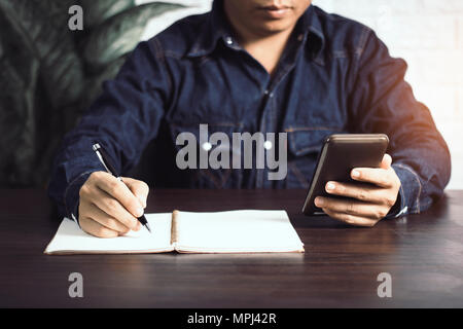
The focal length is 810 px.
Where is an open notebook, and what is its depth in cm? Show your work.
Location: (188, 234)
Opposite edges: (46, 247), (293, 230)
Span in the image = sqrt((293 - 46)**2 + (247 - 230)**2) = 248 px
Real span ~ 29.9 cm
Distance = focal length * real span / span in the image = 810 * 29.9 / 248 = 97.7 cm
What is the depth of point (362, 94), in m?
1.42
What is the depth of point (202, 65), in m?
1.41
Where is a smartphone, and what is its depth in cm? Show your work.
Location: (343, 162)
Opposite edges: (303, 207), (383, 134)
Span in the image = sqrt((383 - 303)**2 + (207 - 134)**2) = 108 px
Real span ~ 13.2 cm
Distance = focal length * real span / span in the image = 810 * 13.2 / 108 = 99.0 cm
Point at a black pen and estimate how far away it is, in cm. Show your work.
Location: (113, 173)
Opposite edges: (95, 144), (150, 231)
Span in the image = sqrt((150 - 95)**2 + (231 - 144)**2) = 103 px
Real span ~ 13.1 cm
Distance = focal length * real span / span in the image = 810 * 13.1 / 103 = 103.0 cm
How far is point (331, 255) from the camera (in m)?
0.93
